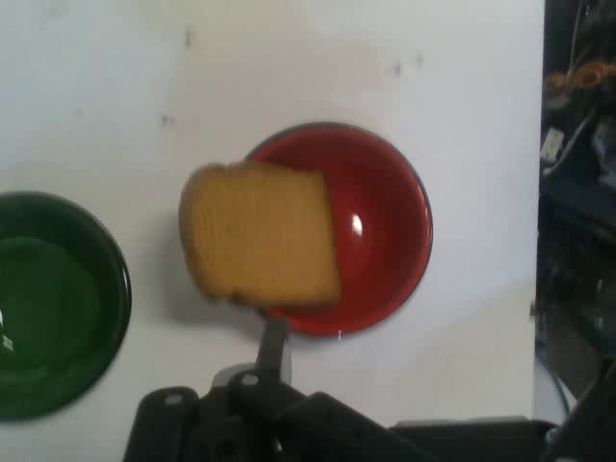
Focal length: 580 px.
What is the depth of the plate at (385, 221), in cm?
44.7
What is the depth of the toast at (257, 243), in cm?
41.1
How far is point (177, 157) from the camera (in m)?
0.47
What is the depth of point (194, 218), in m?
0.38
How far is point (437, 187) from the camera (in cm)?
48.4
